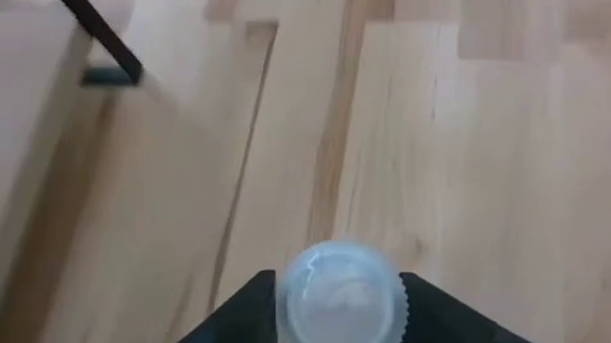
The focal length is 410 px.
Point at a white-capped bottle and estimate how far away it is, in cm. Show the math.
Position in the image: (341, 305)
Endpoints: (283, 275), (400, 339)
Apparent size = √((400 − 283)² + (339 − 275)²) = 133 px
True size ≈ 3.1 cm
Depth = focal length × true size ÷ apparent size = 410 × 3.1 ÷ 133 = 9.6 cm
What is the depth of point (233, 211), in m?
0.185
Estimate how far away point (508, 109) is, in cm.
17.5
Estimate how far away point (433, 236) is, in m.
0.165
